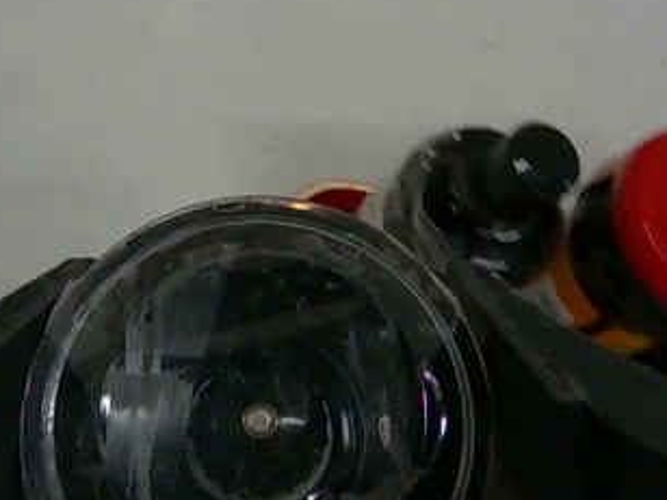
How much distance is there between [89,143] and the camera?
14.43 inches

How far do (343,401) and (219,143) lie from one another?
0.29 m

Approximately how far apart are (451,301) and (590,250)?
185mm

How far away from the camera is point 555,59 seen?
0.46m

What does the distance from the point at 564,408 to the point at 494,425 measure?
0.097 ft

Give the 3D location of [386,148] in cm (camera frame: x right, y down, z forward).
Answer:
(2.5, -5.0, 40.9)

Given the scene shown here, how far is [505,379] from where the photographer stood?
108 millimetres

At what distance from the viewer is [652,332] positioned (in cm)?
28.3

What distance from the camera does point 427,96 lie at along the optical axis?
1.398ft

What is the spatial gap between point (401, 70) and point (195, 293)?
1.105ft

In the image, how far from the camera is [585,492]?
0.08 metres

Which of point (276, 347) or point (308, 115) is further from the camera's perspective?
point (308, 115)

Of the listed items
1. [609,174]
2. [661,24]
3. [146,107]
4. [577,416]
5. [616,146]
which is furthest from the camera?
[661,24]

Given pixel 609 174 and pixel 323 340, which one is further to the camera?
pixel 609 174

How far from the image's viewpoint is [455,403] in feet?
0.35

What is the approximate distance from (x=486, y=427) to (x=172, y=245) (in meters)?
0.05

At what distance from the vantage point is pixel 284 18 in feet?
1.37

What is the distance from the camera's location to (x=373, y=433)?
0.342ft

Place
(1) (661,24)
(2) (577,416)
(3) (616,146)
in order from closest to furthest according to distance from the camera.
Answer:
(2) (577,416), (3) (616,146), (1) (661,24)

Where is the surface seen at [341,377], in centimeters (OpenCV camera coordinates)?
(0.1, 1.6, 10.7)

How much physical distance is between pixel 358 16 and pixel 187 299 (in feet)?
1.14

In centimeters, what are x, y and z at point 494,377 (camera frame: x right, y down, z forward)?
(2.1, 1.7, 11.4)

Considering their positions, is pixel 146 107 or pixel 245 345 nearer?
pixel 245 345
